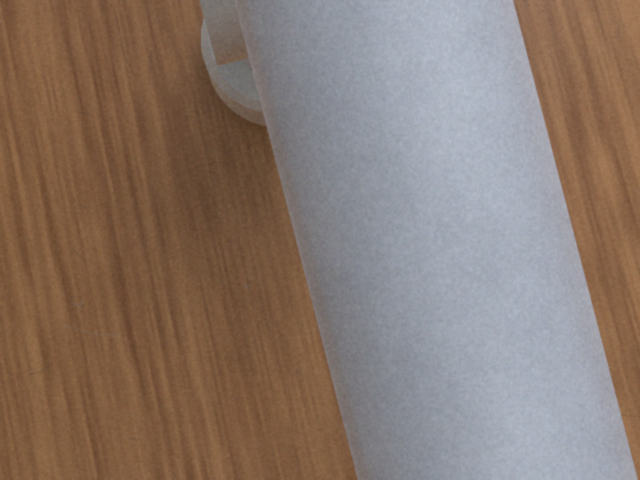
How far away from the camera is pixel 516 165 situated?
172 mm

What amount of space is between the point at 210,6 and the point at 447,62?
0.300m

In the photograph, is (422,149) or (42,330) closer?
(422,149)

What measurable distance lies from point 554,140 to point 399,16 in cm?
42.5

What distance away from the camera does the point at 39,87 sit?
58.4 cm

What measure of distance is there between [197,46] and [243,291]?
132 mm

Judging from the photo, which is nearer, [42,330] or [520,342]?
[520,342]

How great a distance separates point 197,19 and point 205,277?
137mm

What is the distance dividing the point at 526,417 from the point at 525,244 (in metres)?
0.026

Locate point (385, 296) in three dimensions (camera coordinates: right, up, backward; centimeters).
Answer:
(1.0, -0.9, -17.1)

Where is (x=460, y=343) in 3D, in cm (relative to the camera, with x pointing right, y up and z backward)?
(2.1, -1.6, -16.8)

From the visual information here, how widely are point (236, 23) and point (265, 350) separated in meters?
0.178

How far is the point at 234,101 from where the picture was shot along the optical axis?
552mm

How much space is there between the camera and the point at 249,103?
0.548 meters

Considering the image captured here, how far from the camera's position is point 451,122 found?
168mm

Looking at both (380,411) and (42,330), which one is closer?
(380,411)

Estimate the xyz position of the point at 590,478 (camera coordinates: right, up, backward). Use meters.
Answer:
(0.041, -0.037, -0.171)

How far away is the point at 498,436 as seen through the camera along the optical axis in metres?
0.168

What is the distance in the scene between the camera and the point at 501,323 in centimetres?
16.8

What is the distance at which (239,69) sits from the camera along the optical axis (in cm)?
54.9

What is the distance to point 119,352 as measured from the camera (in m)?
0.562
